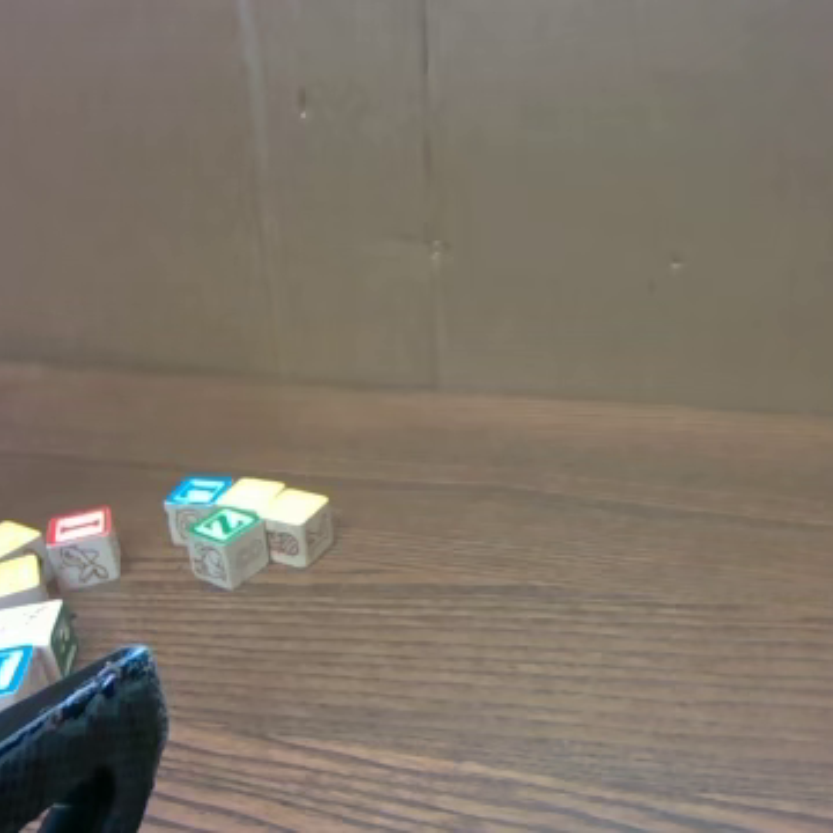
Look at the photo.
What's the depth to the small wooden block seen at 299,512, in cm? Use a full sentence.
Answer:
The small wooden block seen at 299,512 has a depth from the camera of 41.8 cm.
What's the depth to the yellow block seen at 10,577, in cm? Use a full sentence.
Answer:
The yellow block seen at 10,577 has a depth from the camera of 36.6 cm.
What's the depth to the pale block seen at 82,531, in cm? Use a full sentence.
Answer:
The pale block seen at 82,531 has a depth from the camera of 40.0 cm.
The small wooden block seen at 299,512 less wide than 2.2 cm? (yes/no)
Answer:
No.
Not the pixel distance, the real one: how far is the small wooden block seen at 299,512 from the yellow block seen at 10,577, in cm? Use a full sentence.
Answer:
Going straight from the small wooden block seen at 299,512 to the yellow block seen at 10,577 covers 14.0 cm.
